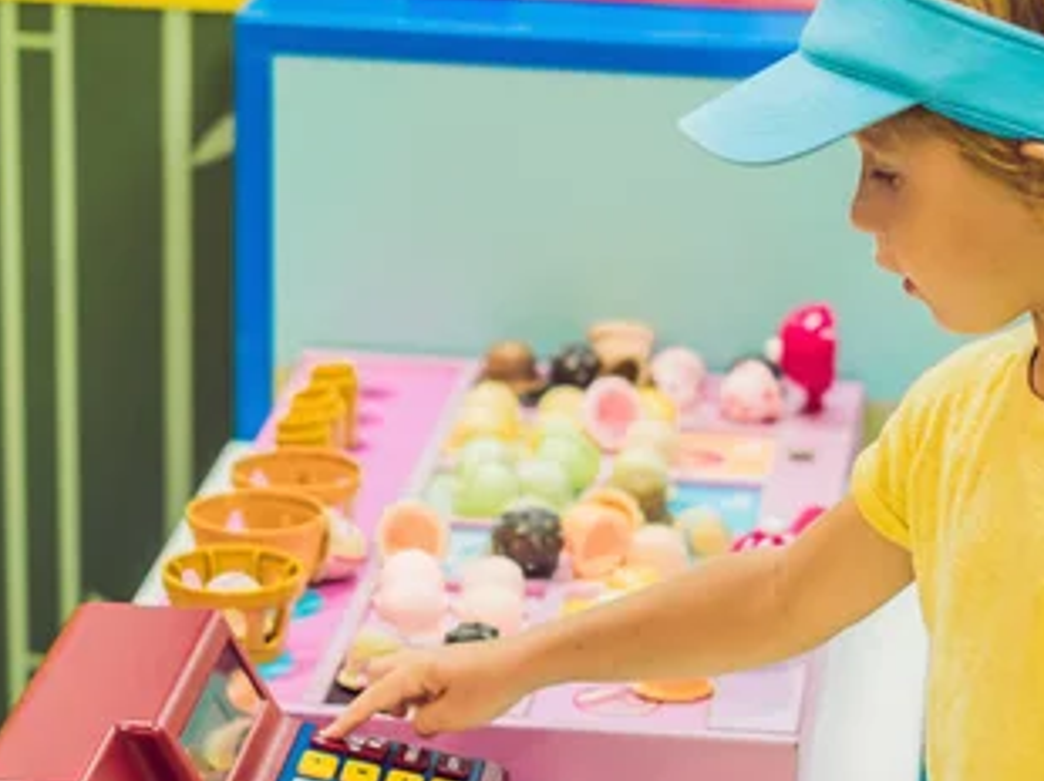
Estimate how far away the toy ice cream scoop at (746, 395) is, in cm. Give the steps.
Opposite edges: (716, 394), (781, 394)
Actual span ≈ 4.3 cm
Span in the image = 781 - 716 = 65 px
Focal length ≈ 2950 px
Depth = focal length · actual span / span in the image = 2950 · 4.3 / 65 = 195.2 cm
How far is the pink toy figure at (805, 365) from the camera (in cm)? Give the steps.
Opposite edges: (816, 301), (808, 415)
Actual span ≈ 7.6 cm
Span in the image = √((816 - 808)² + (415 - 301)²) = 114 px
Depth = focal length · actual span / span in the image = 2950 · 7.6 / 114 = 196.7 cm
